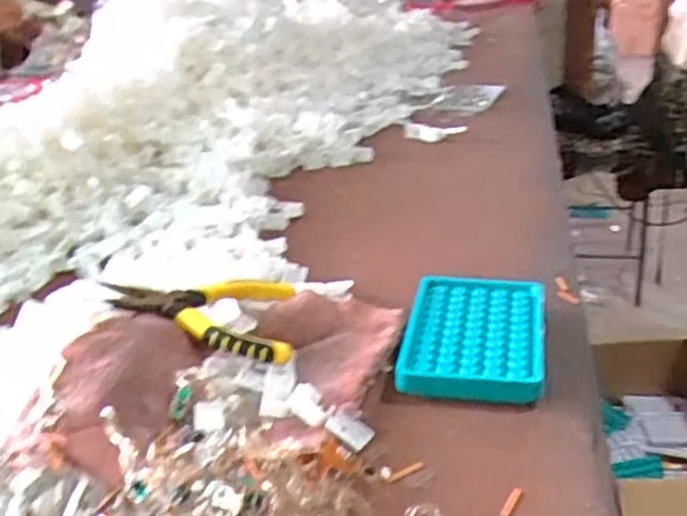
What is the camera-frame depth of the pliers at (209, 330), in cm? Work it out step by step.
Edges: (98, 282), (295, 294)
True size parallel to the image plane ≈ 15.0 cm
Apparent size = sqrt((295 - 98)^2 + (294 - 282)^2) = 197 px
Focal length ≈ 730 px
Depth = focal length * true size / apparent size = 730 * 15.0 / 197 = 55.6 cm
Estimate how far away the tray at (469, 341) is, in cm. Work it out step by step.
Edges: (401, 341), (545, 340)
True size parallel to the image plane ≈ 10.6 cm
Apparent size = sqrt((545 - 401)^2 + (341 - 340)^2) = 144 px
Depth = focal length * true size / apparent size = 730 * 10.6 / 144 = 53.7 cm
